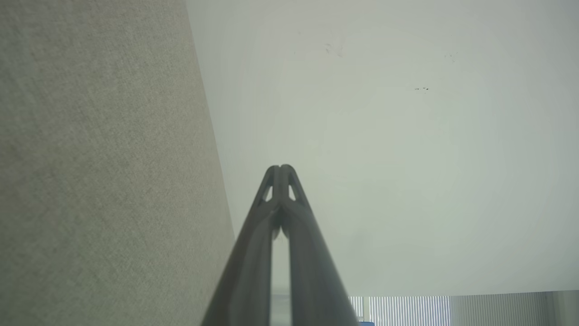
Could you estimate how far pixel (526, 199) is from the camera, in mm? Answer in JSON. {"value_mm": 701}
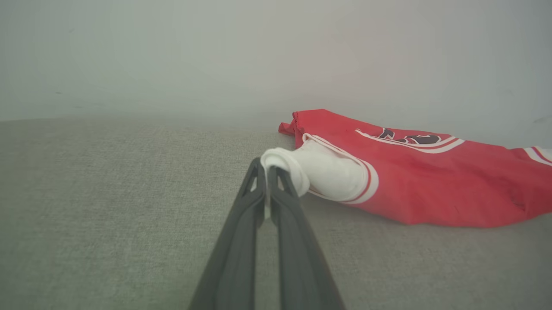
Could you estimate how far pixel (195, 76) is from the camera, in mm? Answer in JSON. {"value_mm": 357}
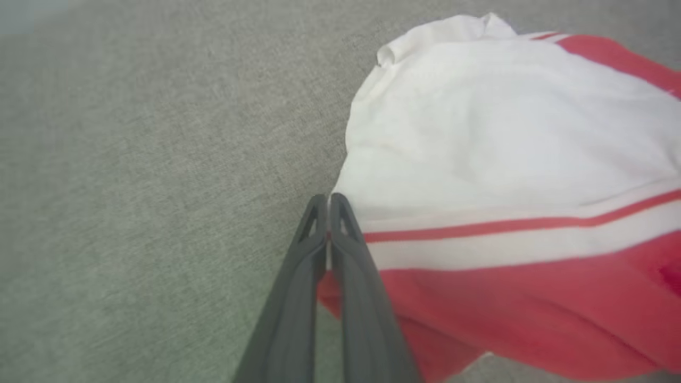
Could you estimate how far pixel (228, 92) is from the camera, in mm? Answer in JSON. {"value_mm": 137}
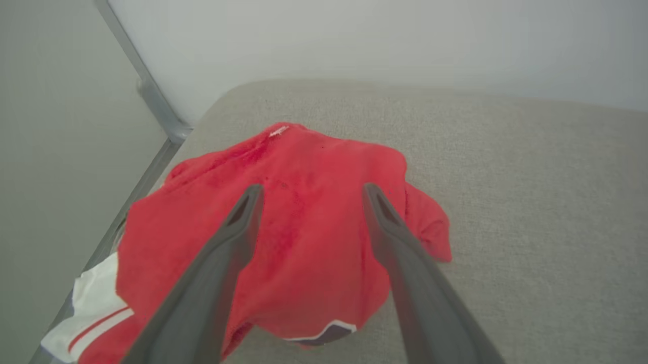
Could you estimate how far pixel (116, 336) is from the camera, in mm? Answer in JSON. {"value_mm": 132}
